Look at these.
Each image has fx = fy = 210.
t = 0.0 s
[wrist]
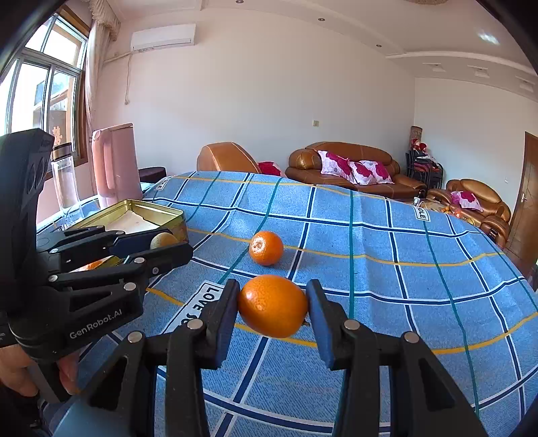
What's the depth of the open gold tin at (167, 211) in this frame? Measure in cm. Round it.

32 centimetres

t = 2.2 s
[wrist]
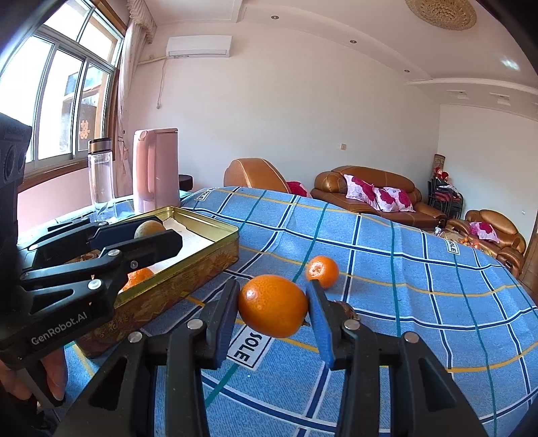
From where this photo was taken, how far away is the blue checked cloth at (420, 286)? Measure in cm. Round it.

27 centimetres

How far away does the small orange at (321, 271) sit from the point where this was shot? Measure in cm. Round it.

26 centimetres

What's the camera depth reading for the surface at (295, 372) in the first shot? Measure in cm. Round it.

14 centimetres

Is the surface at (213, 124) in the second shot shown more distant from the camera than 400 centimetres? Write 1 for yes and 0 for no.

0

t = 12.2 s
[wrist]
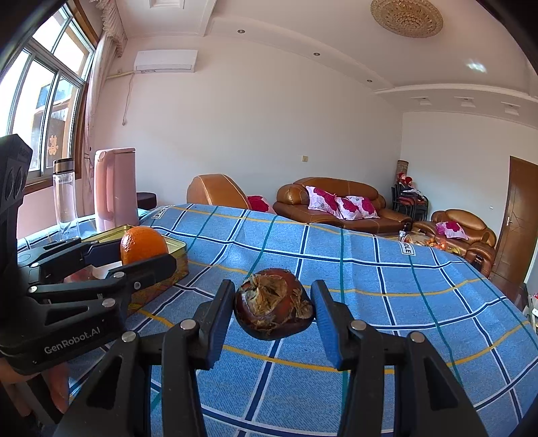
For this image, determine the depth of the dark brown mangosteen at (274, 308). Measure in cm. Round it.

10 centimetres

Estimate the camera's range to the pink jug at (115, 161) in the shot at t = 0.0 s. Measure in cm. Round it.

38 centimetres

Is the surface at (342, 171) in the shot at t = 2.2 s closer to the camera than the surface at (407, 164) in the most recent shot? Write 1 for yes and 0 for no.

1

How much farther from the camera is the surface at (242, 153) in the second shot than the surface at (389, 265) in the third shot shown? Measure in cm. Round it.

206 centimetres

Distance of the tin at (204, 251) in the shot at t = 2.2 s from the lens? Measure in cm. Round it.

25 centimetres

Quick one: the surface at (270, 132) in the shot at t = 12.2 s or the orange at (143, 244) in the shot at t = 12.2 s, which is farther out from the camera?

The surface at (270, 132) in the shot at t = 12.2 s

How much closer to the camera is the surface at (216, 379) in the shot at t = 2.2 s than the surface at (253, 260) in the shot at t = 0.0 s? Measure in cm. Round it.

13 centimetres

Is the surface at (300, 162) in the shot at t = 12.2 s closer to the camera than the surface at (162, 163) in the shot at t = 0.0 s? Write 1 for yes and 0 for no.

0

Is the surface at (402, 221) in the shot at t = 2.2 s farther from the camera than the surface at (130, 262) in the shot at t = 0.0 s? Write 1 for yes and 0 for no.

1

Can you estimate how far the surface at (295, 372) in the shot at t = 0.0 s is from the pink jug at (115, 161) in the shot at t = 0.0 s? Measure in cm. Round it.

54 centimetres

